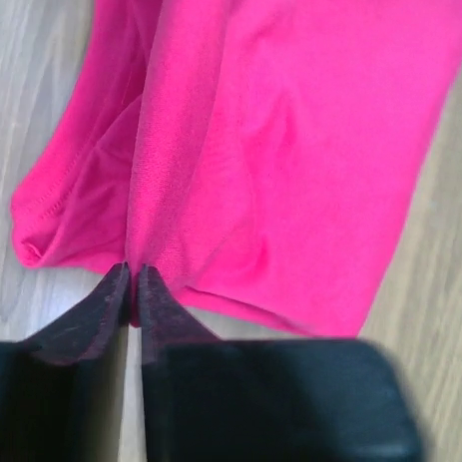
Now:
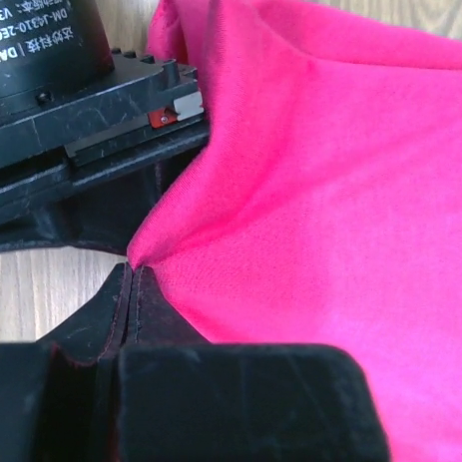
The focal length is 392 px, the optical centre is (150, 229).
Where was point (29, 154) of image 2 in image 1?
moved
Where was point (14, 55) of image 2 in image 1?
out of view
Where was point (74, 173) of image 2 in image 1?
moved
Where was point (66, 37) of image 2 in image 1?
out of view
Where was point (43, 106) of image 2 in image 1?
moved
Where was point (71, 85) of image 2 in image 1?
moved
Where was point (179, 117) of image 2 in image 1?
moved
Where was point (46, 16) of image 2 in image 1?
out of view
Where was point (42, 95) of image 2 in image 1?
moved
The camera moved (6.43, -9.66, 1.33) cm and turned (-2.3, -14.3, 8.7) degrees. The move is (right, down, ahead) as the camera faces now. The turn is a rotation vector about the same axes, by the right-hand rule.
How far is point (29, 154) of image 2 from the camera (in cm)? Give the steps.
In image 1: it moved, so can't triangulate
Depth ≈ 10.4 cm
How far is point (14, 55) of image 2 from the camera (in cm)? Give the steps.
In image 1: out of view, so can't triangulate
Depth ≈ 10.0 cm
